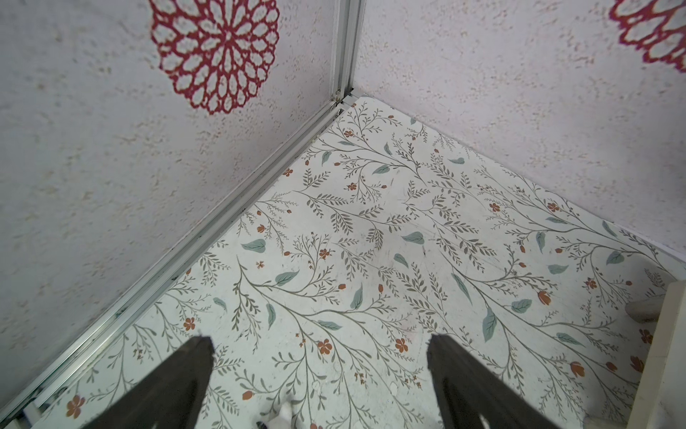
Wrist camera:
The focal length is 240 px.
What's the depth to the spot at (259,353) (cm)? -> 27.0 cm
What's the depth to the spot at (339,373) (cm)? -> 26.4 cm
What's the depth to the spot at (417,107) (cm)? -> 45.9 cm
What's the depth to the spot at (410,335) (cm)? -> 28.2 cm
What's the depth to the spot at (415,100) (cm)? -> 45.4 cm
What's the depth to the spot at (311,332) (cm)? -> 28.1 cm
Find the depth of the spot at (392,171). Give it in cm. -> 39.2 cm
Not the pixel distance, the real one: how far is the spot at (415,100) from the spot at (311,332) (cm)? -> 41.7 cm
